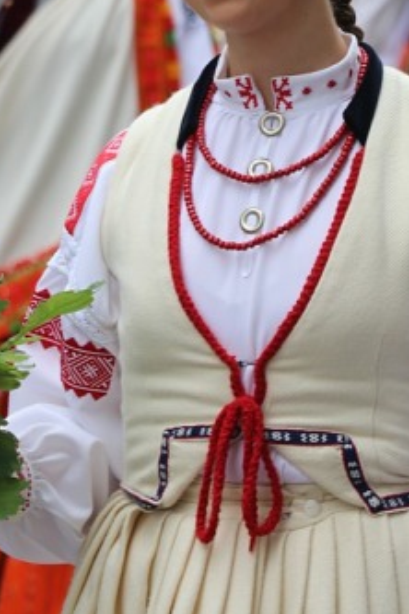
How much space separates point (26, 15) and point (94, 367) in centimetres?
306

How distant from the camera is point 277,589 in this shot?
384cm

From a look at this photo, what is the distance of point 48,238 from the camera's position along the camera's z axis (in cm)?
696

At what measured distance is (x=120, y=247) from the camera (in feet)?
13.2

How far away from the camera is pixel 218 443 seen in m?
3.85

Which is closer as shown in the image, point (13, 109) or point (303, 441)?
point (303, 441)

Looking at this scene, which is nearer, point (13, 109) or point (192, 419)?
point (192, 419)

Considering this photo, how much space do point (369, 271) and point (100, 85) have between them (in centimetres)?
321

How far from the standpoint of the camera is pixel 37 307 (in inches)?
154

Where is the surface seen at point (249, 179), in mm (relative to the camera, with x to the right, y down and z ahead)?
(49, -139, 3982)

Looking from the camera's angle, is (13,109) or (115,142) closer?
(115,142)

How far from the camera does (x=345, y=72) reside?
4008 mm

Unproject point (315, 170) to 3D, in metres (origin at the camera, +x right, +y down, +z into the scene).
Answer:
(0.12, -0.15, 3.95)

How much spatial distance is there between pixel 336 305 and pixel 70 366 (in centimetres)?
44

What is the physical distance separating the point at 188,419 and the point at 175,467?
0.05 meters

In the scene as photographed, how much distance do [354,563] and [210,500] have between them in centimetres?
17

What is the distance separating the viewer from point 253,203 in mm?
3972

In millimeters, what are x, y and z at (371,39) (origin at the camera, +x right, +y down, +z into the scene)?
(610, -976, 13322)

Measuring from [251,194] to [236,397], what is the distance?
246mm

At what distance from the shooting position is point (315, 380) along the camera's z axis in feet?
12.6

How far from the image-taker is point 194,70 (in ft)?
22.7
